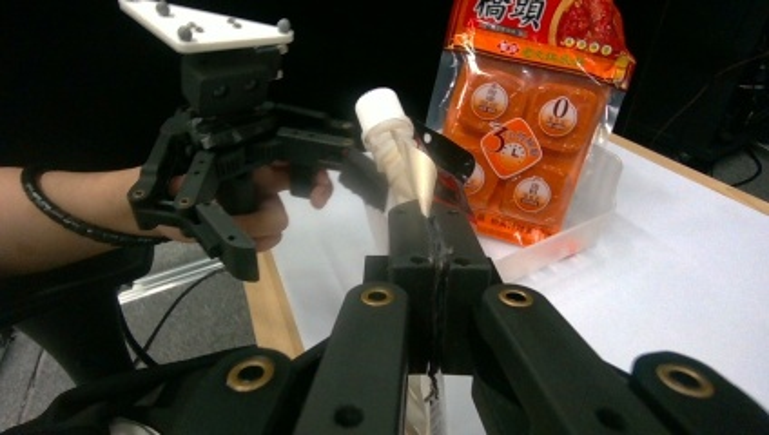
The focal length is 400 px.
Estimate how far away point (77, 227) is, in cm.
30.7
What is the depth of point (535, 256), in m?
0.365
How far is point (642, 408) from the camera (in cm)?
4.9
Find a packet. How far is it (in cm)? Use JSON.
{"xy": [532, 80], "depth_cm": 38.5}
